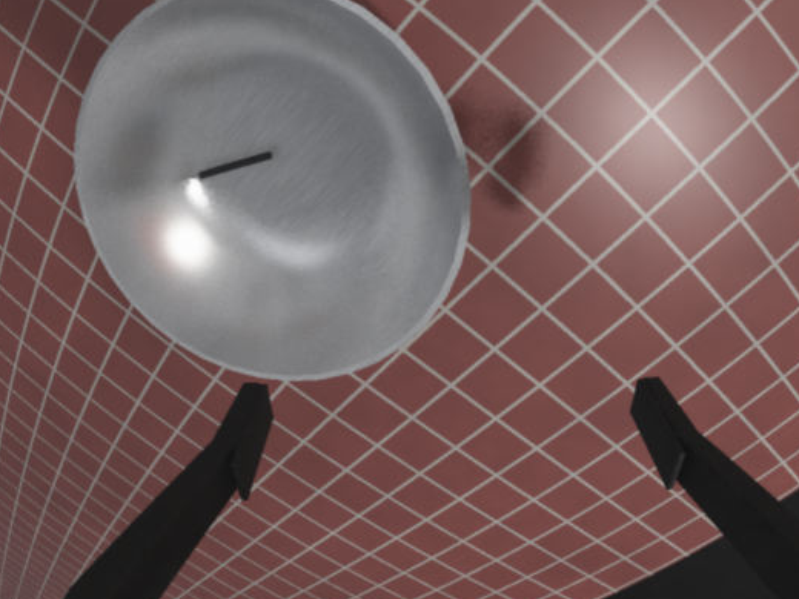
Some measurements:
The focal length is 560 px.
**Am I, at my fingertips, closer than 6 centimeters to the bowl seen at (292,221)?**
no

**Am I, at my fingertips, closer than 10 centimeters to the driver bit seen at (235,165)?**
no

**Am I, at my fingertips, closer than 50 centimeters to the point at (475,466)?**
yes

